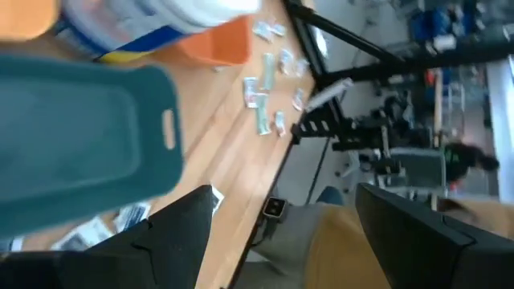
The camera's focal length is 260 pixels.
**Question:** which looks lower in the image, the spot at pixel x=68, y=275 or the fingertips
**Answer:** The spot at pixel x=68, y=275

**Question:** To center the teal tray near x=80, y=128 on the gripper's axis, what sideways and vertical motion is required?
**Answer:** Left by 8.1 in and down by 0.8 in

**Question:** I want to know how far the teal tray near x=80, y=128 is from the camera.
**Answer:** 11.1 in

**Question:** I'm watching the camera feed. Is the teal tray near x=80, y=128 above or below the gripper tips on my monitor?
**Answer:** Above

